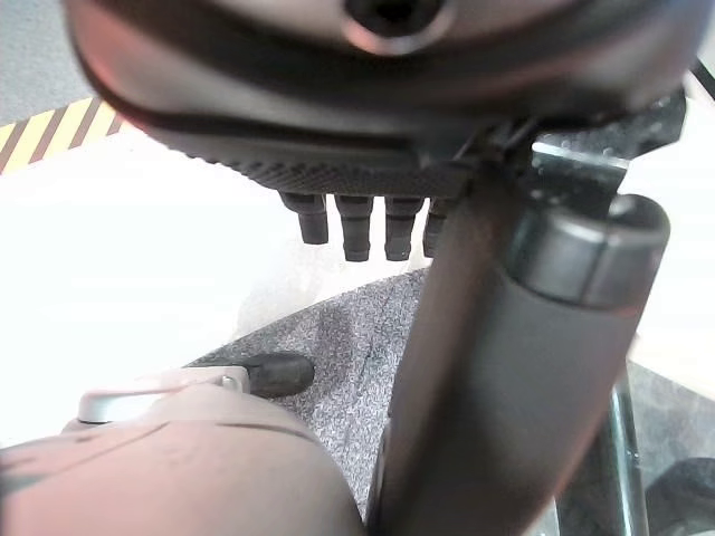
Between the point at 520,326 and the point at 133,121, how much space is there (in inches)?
3.22

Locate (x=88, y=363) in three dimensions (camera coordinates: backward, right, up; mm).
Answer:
(-527, -442, -123)

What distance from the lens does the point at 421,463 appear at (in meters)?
0.079

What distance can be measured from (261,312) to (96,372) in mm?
256

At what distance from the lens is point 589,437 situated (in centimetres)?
7.0

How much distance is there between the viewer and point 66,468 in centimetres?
7.3

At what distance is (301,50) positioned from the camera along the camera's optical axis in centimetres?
4.9

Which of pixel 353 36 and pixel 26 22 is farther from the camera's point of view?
pixel 26 22

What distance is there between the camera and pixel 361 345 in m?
0.644

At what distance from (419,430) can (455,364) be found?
0.019 metres

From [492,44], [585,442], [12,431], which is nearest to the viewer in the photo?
[492,44]

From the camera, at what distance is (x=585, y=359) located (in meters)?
0.064

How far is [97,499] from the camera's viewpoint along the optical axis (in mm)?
63

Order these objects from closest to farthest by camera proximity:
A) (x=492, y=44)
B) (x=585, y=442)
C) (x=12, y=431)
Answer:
(x=492, y=44) → (x=585, y=442) → (x=12, y=431)

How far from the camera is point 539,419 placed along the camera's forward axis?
70 millimetres

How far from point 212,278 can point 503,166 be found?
60.3 cm

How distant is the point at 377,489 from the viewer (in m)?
0.094

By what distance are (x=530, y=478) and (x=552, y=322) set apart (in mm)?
36

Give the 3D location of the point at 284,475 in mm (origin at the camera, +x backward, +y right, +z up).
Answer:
(-90, -24, -50)

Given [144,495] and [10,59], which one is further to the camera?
[10,59]

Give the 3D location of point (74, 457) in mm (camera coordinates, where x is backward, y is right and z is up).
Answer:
(-80, -71, -41)

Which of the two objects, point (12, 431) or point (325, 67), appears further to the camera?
point (12, 431)

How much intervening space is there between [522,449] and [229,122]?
0.281ft
